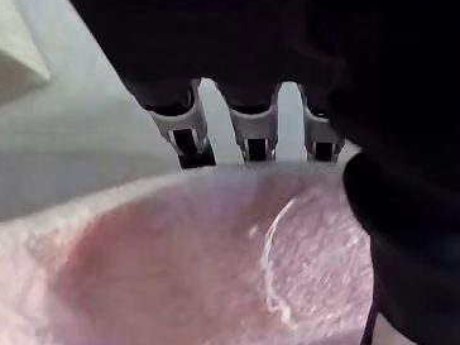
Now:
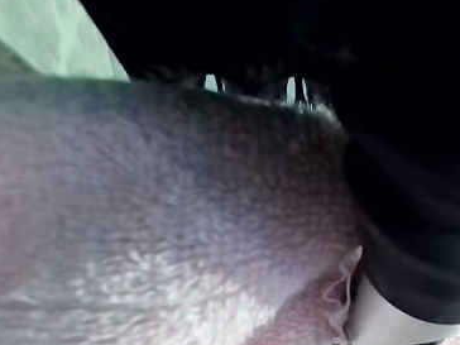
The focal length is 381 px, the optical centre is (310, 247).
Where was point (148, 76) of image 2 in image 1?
moved
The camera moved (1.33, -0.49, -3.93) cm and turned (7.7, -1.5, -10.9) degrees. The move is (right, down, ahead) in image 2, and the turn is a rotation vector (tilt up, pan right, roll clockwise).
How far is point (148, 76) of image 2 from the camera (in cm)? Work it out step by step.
Match in image 1: it moved, so can't triangulate
Estimated depth ≈ 9.8 cm
